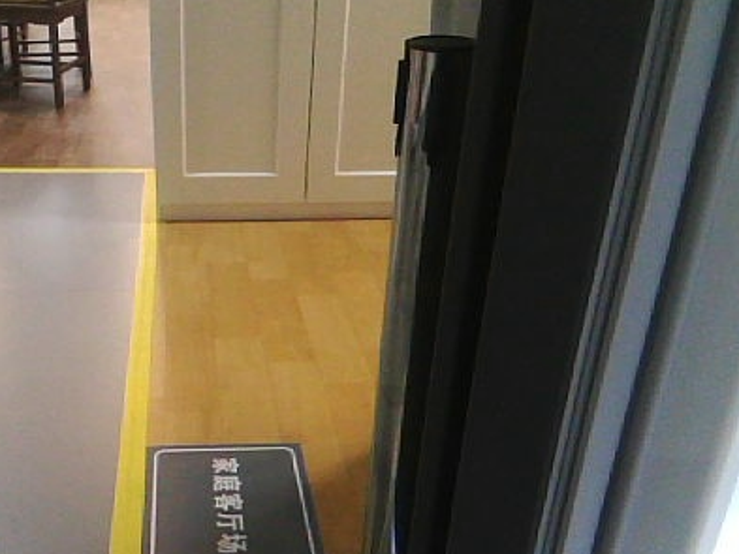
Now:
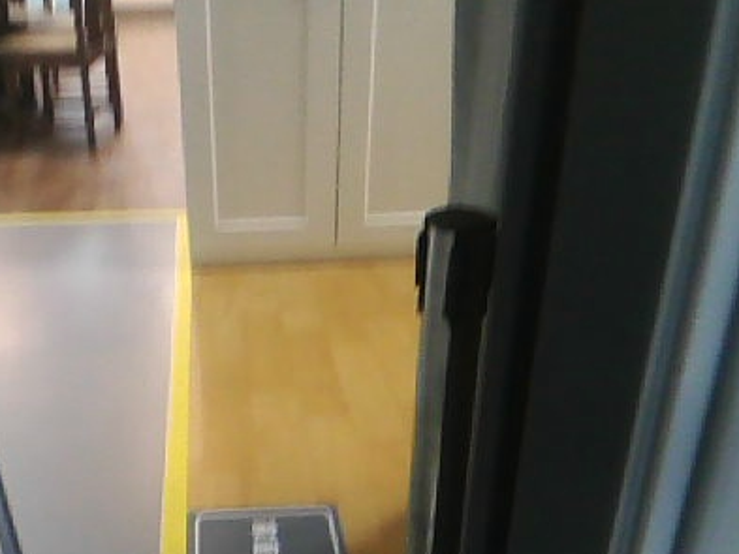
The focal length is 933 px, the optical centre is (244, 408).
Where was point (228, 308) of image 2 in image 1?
[194, 259]
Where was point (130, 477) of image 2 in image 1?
[88, 414]
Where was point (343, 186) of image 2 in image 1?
[314, 141]
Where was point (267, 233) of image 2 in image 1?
[237, 187]
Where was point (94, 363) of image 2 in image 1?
[55, 306]
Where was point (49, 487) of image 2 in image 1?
[3, 421]
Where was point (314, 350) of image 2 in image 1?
[282, 299]
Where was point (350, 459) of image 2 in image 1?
[316, 400]
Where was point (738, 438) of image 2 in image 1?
out of view
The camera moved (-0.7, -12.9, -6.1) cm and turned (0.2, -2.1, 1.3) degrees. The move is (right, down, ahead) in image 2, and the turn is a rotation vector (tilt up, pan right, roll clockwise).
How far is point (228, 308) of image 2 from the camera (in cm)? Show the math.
In image 1: (194, 259)
Lens distortion: small
With the camera's turn undone = (194, 259) rotated by (-0.2, 2.1, -1.3) degrees = (225, 263)
Parallax in y = 263 - 308 = -45 px
Pixels from centre = 263 - 408 = -145 px
Depth = (focal length * move down - pixels from centre * move ahead) / parallax = (933 * (-12.9) - (-145) * (-6.1)) / (-45) = (-12035.7 - 884.5) / (-45) = -12920.2 / (-45) = 287.1 cm
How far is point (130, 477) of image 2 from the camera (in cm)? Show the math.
In image 1: (88, 414)
Lens distortion: small
With the camera's turn undone = (88, 414) rotated by (-0.2, 2.1, -1.3) degrees = (123, 420)
Parallax in y = 420 - 477 = -57 px
Pixels from centre = 420 - 408 = 12 px
Depth = (focal length * move down - pixels from centre * move ahead) / parallax = (933 * (-12.9) - 12 * (-6.1)) / (-57) = (-12035.7 - (-73.2)) / (-57) = -11962.5 / (-57) = 209.9 cm
